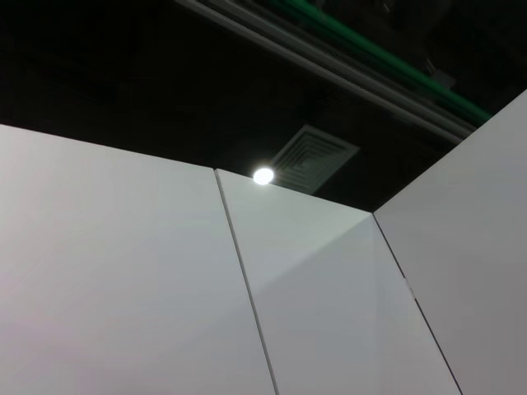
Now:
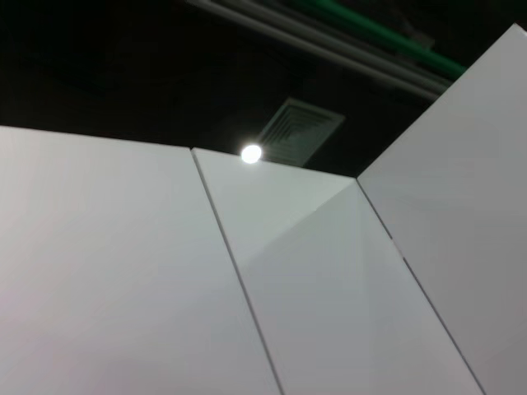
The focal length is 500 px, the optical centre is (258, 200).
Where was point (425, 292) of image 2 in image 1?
[435, 336]
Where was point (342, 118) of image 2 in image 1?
[357, 149]
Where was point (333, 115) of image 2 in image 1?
[348, 146]
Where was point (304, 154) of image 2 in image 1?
[315, 181]
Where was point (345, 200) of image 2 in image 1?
[361, 234]
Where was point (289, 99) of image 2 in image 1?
[306, 125]
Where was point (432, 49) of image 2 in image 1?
[452, 89]
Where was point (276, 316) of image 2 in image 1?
[286, 348]
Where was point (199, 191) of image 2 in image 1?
[219, 213]
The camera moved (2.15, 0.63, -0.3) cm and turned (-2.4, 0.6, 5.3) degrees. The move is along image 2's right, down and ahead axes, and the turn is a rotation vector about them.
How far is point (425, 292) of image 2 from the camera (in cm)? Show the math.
Same point in image 1: (435, 336)
Lens distortion: small
With the camera's turn undone = (435, 336) rotated by (2.4, -0.6, -5.3) degrees = (438, 297)
Disparity in x = 438 - 425 = 13 px
Pixels from centre = 438 - 258 = 180 px
Depth = (focal length × move right - pixels from centre × move ahead) / disparity = (500 × 2.15 - 180 × (-0.3)) / 13 = (1075 - (-54)) / 13 = 1129 / 13 = 86.8 cm
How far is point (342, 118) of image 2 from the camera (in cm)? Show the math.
Same point in image 1: (357, 149)
Lens distortion: small
With the camera's turn undone = (357, 149) rotated by (2.4, -0.6, -5.3) degrees = (346, 119)
Disparity in x = 346 - 342 = 4 px, too small to triangulate
Depth by eye ≈ 276.8 cm
